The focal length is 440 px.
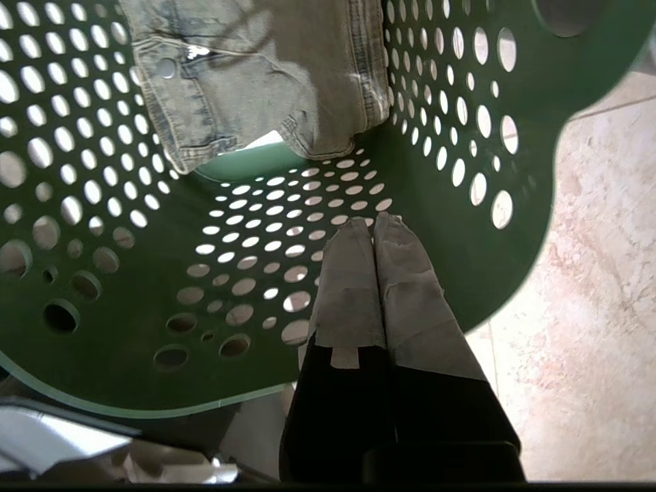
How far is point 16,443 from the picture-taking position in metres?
0.329

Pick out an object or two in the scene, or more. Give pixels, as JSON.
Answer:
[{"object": "denim garment", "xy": [257, 75]}]

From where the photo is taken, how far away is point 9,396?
12.43 inches

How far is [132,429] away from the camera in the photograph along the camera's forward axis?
347 mm

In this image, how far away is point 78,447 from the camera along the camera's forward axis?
333 mm

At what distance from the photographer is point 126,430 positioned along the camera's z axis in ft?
1.126

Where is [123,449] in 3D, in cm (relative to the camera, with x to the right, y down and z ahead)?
(-16.0, 15.9, 34.1)

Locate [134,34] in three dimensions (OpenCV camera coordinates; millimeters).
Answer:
(-160, -174, 361)

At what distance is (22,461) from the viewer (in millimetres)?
341

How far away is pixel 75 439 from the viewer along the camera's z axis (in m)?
0.329

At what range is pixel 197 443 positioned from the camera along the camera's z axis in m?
0.373
